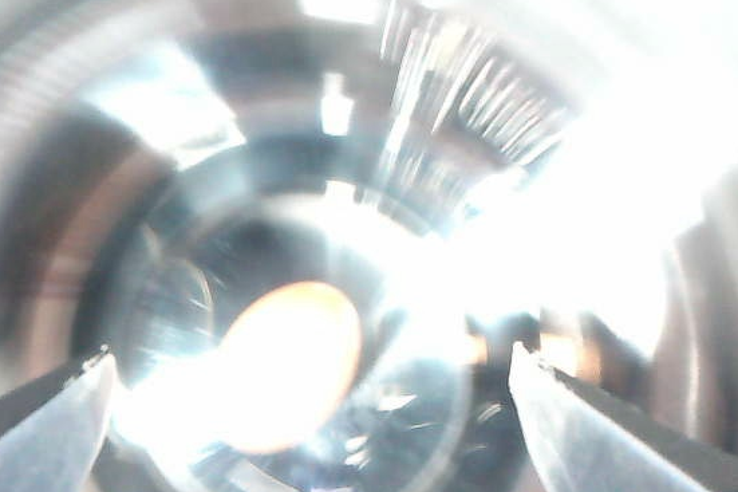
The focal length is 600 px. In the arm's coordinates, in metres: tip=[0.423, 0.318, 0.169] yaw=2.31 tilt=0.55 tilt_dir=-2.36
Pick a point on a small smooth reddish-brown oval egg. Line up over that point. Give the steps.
Small smooth reddish-brown oval egg: at (289, 362)
Where the gripper would land: (329, 361)
Error right in the picture ≈ -0.017 m
Error up in the picture ≈ -0.001 m
Picture right, in the arm's axes = (cos(yaw), sin(yaw)) = (cos(2.31), sin(2.31)) = (-0.674, 0.739)
Picture up, in the arm's axes = (-sin(yaw), cos(yaw)) = (-0.739, -0.674)
Move = error right × picture right + error up × picture up = -0.017 × (-0.674, 0.739) + (-0.001) × (-0.739, -0.674) = (0.012, -0.012) m
Target = tip + move = (0.423, 0.318) + (0.012, -0.012) = (0.435, 0.306) m
Distance to move = √(0.012² + (-0.012)²) = 0.017 m
Lined up before moving (within 0.02 m)? 0.017 < 0.02, so yes
